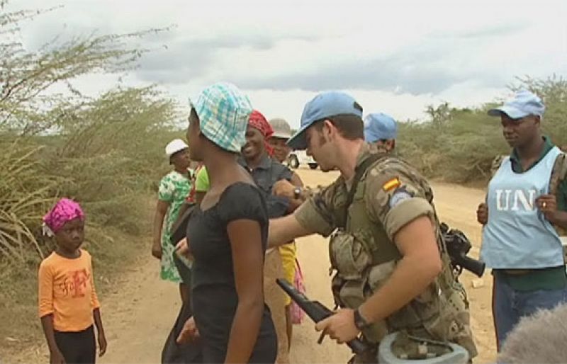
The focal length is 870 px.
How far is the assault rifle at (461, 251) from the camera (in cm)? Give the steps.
Endpoints: (443, 222), (479, 277)
Physical size ~ 26.6 cm
Size in the image = sqrt((479 - 443)**2 + (277 - 222)**2) = 66 px
Distance from the camera = focal length * physical size / size in the image = 870 * 26.6 / 66 = 350.6 cm
